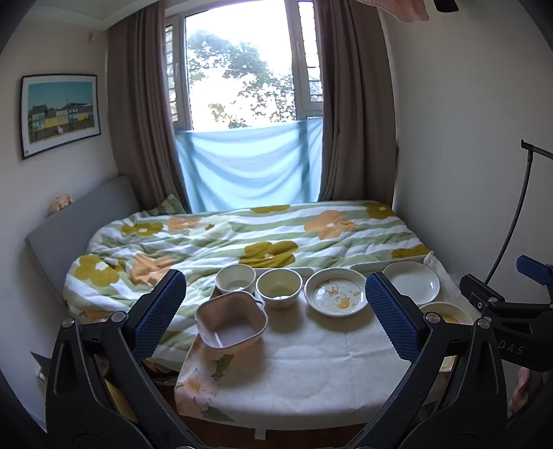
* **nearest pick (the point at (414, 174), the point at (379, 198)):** the point at (414, 174)
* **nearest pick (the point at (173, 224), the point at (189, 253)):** the point at (189, 253)
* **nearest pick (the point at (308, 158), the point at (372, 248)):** the point at (372, 248)
